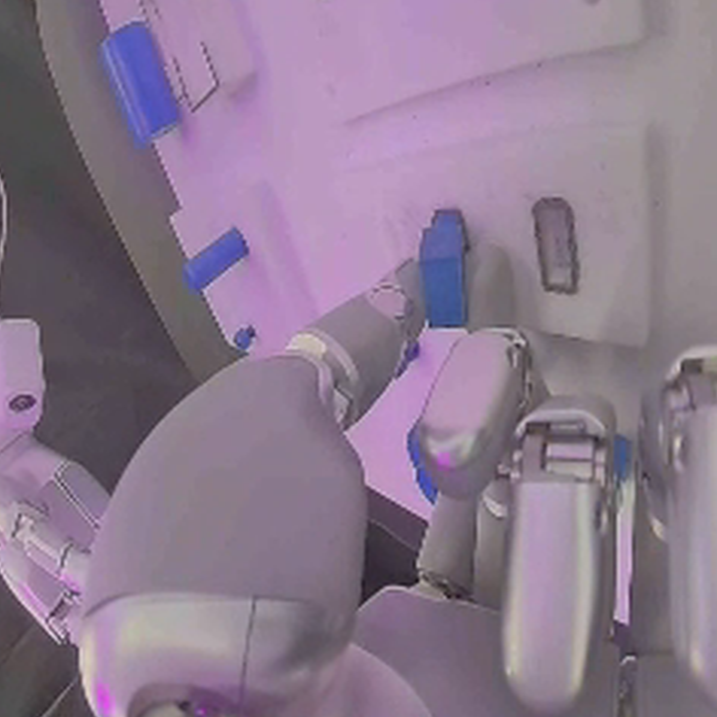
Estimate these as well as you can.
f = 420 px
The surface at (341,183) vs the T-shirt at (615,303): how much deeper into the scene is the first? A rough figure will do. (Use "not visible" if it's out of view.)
not visible
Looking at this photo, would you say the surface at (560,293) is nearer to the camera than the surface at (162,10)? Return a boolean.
True
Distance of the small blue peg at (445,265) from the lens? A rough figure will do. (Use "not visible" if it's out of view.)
11 cm
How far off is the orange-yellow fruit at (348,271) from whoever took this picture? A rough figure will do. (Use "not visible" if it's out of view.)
not visible
